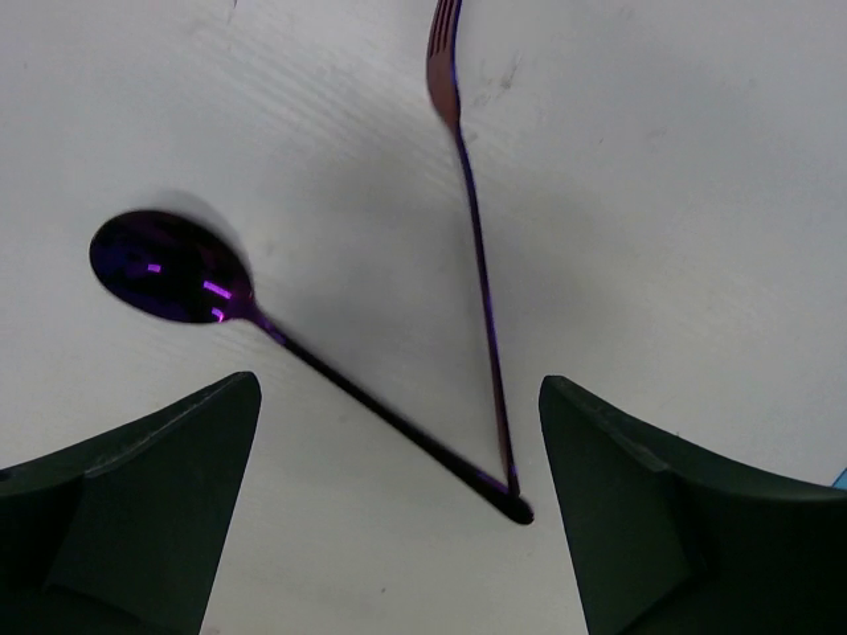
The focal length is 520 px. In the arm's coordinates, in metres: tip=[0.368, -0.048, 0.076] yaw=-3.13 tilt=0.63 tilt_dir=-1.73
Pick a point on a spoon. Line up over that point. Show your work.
Spoon: at (160, 261)
Going straight down, the gripper lands at: (386, 329)
Error right in the picture ≈ -0.075 m
Error up in the picture ≈ 0.031 m
Picture right, in the arm's axes = (cos(yaw), sin(yaw)) = (cos(-3.13), sin(-3.13)) = (-1.000, -0.012)
Picture up, in the arm's axes = (-sin(yaw), cos(yaw)) = (0.012, -1.000)
Move = error right · picture right + error up · picture up = -0.075 · (-1.000, -0.012) + 0.031 · (0.012, -1.000) = (0.075, -0.030) m
New position = tip + move = (0.368, -0.048) + (0.075, -0.030) = (0.443, -0.078) m
Distance to move = √(0.075² + (-0.030)²) = 0.081 m
Already lined up (within 0.02 m)? 0.081 ≥ 0.02, so no
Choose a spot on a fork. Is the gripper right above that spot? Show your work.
Fork: at (442, 85)
Going straight down, the gripper lands at: (386, 329)
Error right in the picture ≈ 0.020 m
Error up in the picture ≈ 0.089 m
Picture right, in the arm's axes = (cos(yaw), sin(yaw)) = (cos(-3.13), sin(-3.13)) = (-1.000, -0.012)
Picture up, in the arm's axes = (-sin(yaw), cos(yaw)) = (0.012, -1.000)
Move = error right · picture right + error up · picture up = 0.020 · (-1.000, -0.012) + 0.089 · (0.012, -1.000) = (-0.019, -0.089) m
New position = tip + move = (0.368, -0.048) + (-0.019, -0.089) = (0.349, -0.137) m
Distance to move = √((-0.019)² + (-0.089)²) = 0.091 m
Lined up (within 0.02 m)? 0.091 ≥ 0.02, so no
